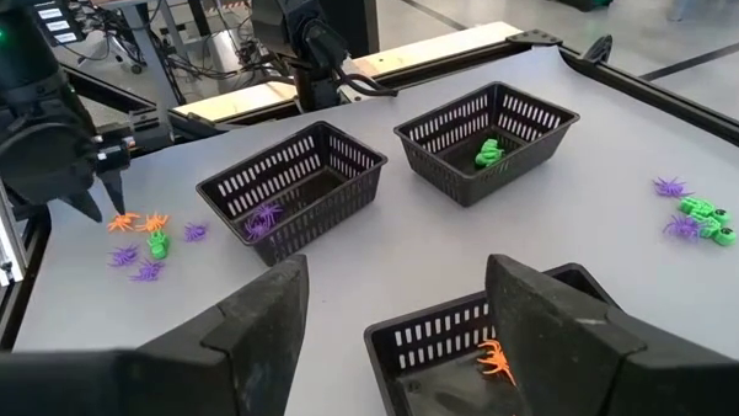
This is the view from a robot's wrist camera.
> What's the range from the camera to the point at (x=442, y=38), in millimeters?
about 714 mm
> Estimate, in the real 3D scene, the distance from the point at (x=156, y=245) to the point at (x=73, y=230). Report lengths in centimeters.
about 12.5 cm
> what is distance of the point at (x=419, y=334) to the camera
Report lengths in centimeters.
about 26.7 cm
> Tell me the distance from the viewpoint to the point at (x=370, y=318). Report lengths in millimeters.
about 319 mm
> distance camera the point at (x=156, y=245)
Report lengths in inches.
about 15.3 in
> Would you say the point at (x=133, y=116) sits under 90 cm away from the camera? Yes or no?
yes
